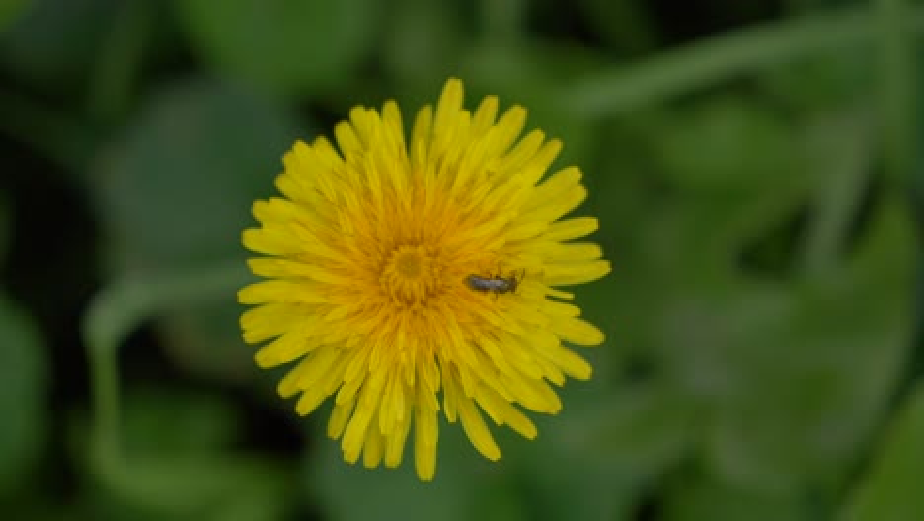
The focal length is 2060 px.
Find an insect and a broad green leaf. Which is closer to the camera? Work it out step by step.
Insect: at (494, 283), depth ≈ 19.6 cm
Broad green leaf: at (190, 202), depth ≈ 28.5 cm
Depths: 19.6 < 28.5
Closer: insect
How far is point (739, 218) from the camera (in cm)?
29.1
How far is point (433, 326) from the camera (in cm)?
19.9
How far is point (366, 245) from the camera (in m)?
0.20
